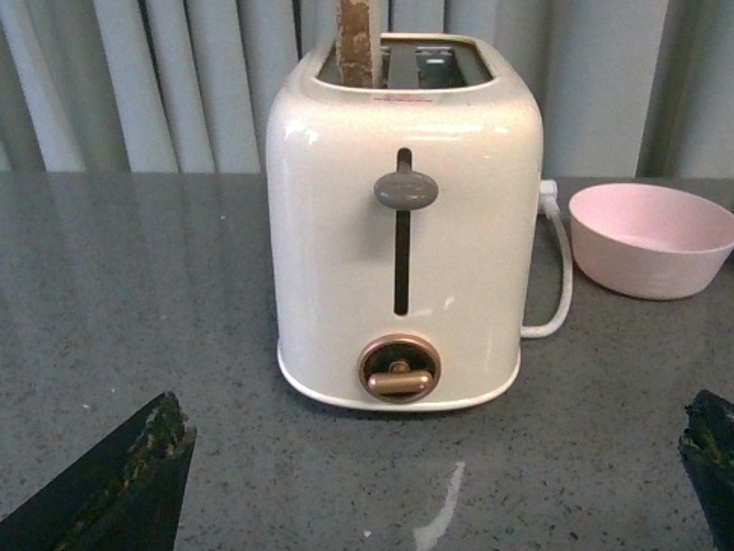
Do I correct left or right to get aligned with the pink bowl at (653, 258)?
right

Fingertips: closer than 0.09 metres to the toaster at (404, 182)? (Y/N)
N

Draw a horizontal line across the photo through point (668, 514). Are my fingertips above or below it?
above

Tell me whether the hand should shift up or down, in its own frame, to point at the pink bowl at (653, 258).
down

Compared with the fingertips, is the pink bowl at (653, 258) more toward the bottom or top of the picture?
top

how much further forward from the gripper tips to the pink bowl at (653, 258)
approximately 26.8 centimetres

